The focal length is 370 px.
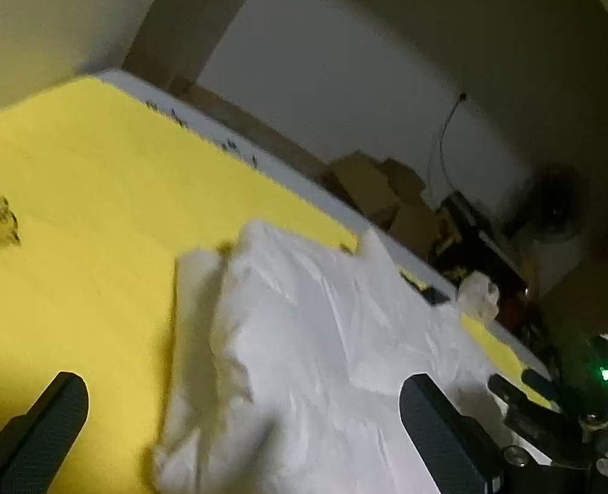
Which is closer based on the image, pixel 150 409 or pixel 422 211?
pixel 150 409

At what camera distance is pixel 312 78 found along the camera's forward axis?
5.195ft

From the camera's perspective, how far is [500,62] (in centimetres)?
147.6

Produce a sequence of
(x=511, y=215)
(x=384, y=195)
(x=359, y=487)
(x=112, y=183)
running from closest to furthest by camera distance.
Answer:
1. (x=359, y=487)
2. (x=112, y=183)
3. (x=384, y=195)
4. (x=511, y=215)

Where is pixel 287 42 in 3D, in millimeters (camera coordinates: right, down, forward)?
(-40, -896, 1489)

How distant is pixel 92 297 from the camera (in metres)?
0.27

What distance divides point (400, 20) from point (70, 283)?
5.455 feet

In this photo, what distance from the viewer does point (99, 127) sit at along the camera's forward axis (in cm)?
43.6

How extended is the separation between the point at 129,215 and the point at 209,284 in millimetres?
117

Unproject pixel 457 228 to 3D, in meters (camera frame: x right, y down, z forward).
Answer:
(0.731, -0.091, 1.695)

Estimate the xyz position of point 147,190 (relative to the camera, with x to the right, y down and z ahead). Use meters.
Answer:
(-0.177, -0.067, 0.405)

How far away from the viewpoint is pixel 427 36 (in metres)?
1.44

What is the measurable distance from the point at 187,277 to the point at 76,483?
0.672 ft

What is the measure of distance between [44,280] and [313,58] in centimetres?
156.9

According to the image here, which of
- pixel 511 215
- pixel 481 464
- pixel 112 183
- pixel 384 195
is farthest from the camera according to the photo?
pixel 511 215

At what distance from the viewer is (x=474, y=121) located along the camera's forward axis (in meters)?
1.66

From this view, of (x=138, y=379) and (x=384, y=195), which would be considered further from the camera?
(x=384, y=195)

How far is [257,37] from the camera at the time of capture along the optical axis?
1476 mm

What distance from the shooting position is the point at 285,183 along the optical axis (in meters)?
0.64

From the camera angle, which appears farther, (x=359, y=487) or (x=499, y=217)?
(x=499, y=217)

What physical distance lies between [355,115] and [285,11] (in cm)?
56.9

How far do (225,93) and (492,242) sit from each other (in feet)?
4.64

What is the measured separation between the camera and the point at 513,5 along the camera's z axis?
1304 millimetres
